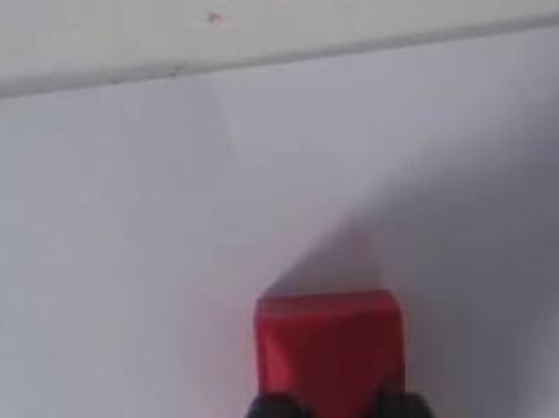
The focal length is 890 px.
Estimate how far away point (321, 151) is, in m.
0.125
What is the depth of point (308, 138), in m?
0.125
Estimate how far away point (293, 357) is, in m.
0.114
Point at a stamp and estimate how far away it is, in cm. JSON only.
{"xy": [324, 346], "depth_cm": 11.5}
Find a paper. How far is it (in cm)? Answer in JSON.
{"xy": [58, 299], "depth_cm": 12.6}
